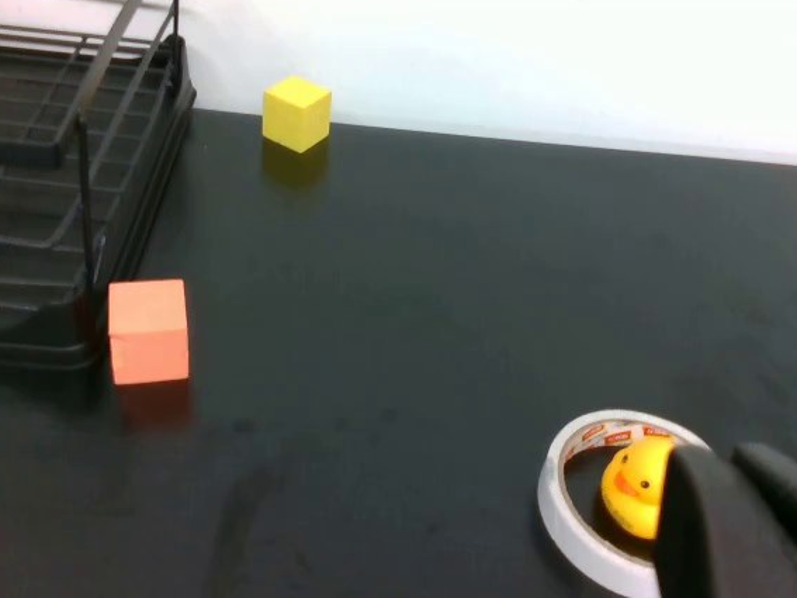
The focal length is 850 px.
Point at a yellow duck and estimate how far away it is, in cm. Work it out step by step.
Pixel: (634, 484)
Edge pixels: (623, 531), (645, 434)
Apparent size = √((645 - 623)² + (531 - 434)²) = 99 px
True size ≈ 4.5 cm
Depth = focal length · true size / apparent size = 850 · 4.5 / 99 = 38.6 cm
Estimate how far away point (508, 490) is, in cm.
40.5
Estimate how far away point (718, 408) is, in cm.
46.2
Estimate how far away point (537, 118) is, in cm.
65.3
